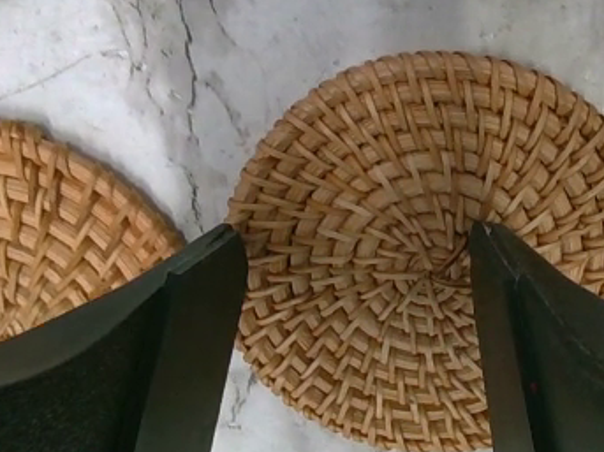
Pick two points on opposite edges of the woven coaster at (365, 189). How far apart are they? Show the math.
Real size ≈ 9.8 cm
Opposite edges: (266, 384), (588, 103)
Apparent size = sqrt((588 - 266)^2 + (384 - 103)^2) = 427 px
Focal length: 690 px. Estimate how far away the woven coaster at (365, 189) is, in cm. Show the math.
Distance from the camera = focal length * real size / apparent size = 690 * 9.8 / 427 = 15.8 cm
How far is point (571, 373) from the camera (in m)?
0.073
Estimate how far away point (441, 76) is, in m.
0.141
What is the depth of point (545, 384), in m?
0.084
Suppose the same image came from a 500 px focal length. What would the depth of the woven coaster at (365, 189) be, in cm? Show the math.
Distance from the camera = focal length * real size / apparent size = 500 * 9.8 / 427 = 11.5 cm
